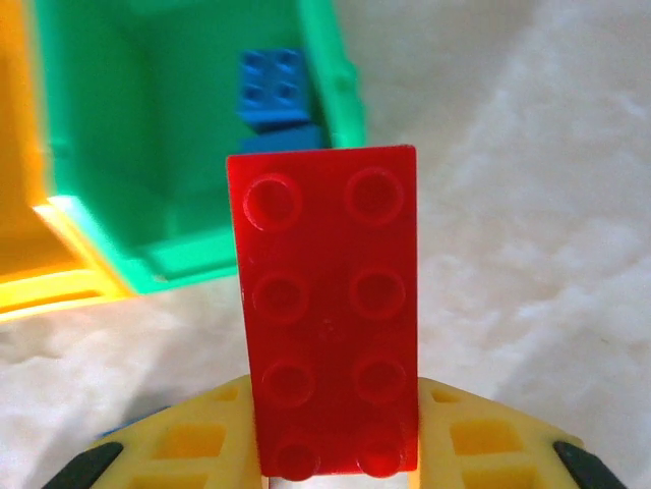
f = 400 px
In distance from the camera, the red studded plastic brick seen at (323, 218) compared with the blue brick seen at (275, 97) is closer.
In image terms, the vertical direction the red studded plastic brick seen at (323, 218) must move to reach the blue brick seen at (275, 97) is up.
